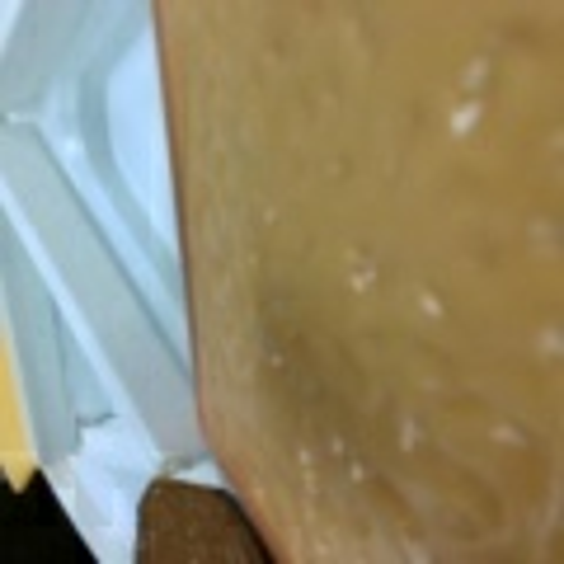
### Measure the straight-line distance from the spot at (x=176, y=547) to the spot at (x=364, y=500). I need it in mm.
107

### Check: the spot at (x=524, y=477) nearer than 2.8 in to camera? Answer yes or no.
Yes.

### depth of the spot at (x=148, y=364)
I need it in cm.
11.9

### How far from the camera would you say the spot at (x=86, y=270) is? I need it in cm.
12.7

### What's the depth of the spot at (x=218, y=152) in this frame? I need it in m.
0.076

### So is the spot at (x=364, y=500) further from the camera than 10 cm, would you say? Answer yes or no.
No.

